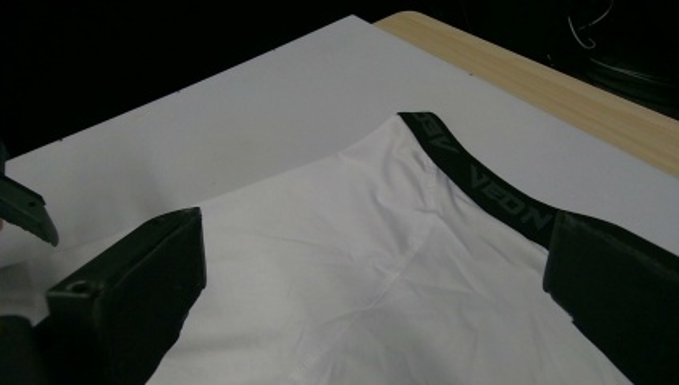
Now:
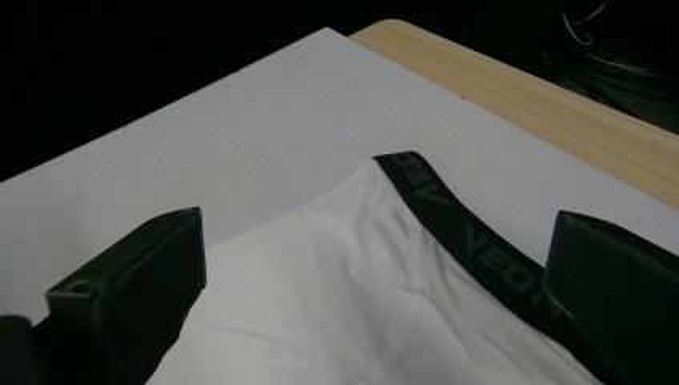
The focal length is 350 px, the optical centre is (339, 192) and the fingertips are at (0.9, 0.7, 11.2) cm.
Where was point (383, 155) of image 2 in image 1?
[405, 112]
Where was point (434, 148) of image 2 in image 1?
[446, 111]
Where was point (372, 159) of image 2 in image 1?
[396, 114]
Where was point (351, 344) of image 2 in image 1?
[379, 246]
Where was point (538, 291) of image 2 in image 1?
[527, 214]
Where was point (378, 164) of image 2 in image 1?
[401, 118]
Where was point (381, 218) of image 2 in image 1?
[403, 159]
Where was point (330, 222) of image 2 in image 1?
[360, 163]
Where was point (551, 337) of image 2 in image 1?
[535, 242]
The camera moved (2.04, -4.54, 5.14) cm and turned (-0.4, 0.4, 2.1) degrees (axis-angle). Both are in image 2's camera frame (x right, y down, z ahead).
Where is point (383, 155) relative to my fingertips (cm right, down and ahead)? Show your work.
Match in image 1: (405, 112)
Lens distortion: small
Corrected for the turn = (405, 112) rotated by (0.4, -0.4, -2.1) degrees = (400, 107)
Parallax in y = 107 − 155 = -48 px
Pixels from centre = 107 − 192 = -85 px
Depth = (focal length × move down − pixels from centre × move ahead) / parallax = (350 × (-4.54) − (-85) × 5.14) / (-48) = (-1589 − (-436.9)) / (-48) = -1152.1 / (-48) = 24.0 cm
Right of the camera = (x − centre x) × depth / focal length = (383 − 339) × 24.0 / 350 = 3.0 cm
Down from the camera = (y − centre y) × depth / focal length = (155 − 192) × 24.0 / 350 = -2.5 cm
Offset = (right, down, depth) − fingertips = (3.0, -2.5, 24.0) − (0.9, 0.7, 11.2) = (2.1, -3.2, 12.8) cm
Between the fingers? no
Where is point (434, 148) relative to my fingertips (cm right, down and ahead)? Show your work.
Match in image 1: (446, 111)
Lens distortion: small
Corrected for the turn = (446, 111) rotated by (0.4, -0.4, -2.1) degrees = (440, 105)
Parallax in y = 105 − 148 = -43 px
Pixels from centre = 105 − 192 = -87 px
Depth = (focal length × move down − pixels from centre × move ahead) / parallax = (350 × (-4.54) − (-87) × 5.14) / (-43) = (-1589 − (-447.18)) / (-43) = -1141.82 / (-43) = 26.6 cm
Right of the camera = (x − centre x) × depth / focal length = (434 − 339) × 26.6 / 350 = 7.2 cm
Down from the camera = (y − centre y) × depth / focal length = (148 − 192) × 26.6 / 350 = -3.3 cm
Offset = (right, down, depth) − fingertips = (7.2, -3.3, 26.6) − (0.9, 0.7, 11.2) = (6.3, -4.0, 15.4) cm
Between the fingers? no
